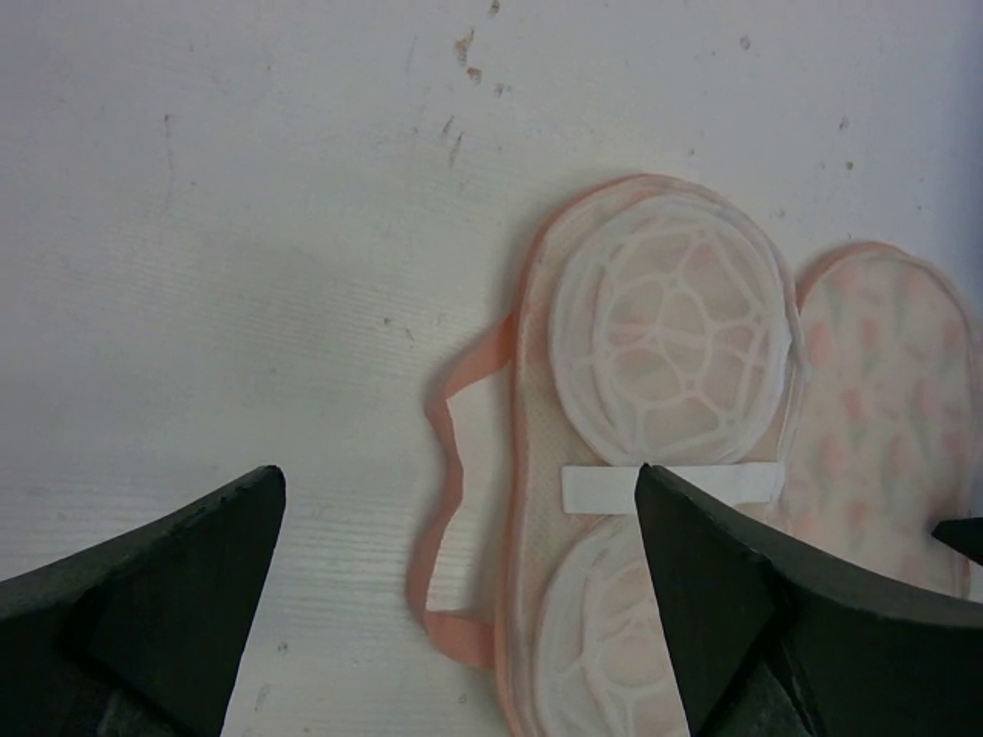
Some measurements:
Does the pink strap near (436, 412) sit on the left-hand side of the gripper in this picture? -> Yes
How far must you still advance to be level with the pink strap near (436, 412)? -> Still 9.9 cm.
